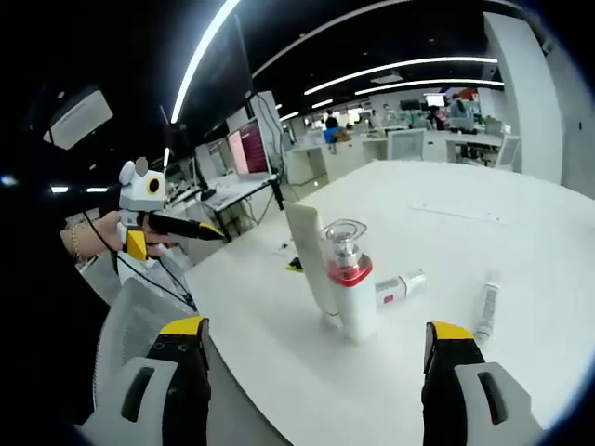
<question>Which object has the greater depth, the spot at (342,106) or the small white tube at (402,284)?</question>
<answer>spot at (342,106)</answer>
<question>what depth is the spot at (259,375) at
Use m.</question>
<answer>0.213</answer>
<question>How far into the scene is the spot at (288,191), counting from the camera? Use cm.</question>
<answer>374.4</answer>
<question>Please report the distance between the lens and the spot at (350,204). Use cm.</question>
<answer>63.3</answer>
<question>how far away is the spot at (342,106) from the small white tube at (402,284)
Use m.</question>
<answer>5.826</answer>
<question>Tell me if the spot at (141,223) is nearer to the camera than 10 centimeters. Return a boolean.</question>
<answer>false</answer>
